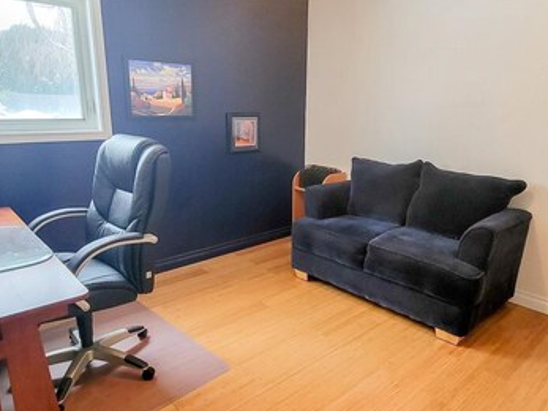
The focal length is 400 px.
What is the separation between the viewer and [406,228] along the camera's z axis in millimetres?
2820

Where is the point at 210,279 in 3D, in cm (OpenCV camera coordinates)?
(-48, 58, 321)

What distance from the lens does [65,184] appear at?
2.85 m

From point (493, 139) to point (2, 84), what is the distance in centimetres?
322

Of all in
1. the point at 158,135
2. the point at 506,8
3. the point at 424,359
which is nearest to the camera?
the point at 424,359

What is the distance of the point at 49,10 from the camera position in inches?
107

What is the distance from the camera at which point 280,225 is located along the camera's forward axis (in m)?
4.15

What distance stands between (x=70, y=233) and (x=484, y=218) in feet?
9.12

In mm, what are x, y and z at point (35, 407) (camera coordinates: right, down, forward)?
(-823, 706, 1490)

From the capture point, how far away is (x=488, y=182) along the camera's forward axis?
2538 millimetres

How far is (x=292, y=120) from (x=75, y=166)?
2.02 m

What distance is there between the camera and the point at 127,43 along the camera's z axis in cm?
294

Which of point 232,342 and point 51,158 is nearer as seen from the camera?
point 232,342

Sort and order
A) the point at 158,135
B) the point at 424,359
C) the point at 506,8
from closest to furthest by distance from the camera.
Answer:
the point at 424,359, the point at 506,8, the point at 158,135

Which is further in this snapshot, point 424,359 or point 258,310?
point 258,310

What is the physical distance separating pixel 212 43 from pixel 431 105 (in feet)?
6.03

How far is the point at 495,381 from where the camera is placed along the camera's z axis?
193cm

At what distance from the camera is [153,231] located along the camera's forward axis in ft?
6.62

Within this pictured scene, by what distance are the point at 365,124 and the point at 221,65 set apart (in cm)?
134

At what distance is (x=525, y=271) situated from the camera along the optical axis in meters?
2.63

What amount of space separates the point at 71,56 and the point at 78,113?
0.37 metres

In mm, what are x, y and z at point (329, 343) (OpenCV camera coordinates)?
(335, 803, 2292)

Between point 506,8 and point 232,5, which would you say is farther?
point 232,5
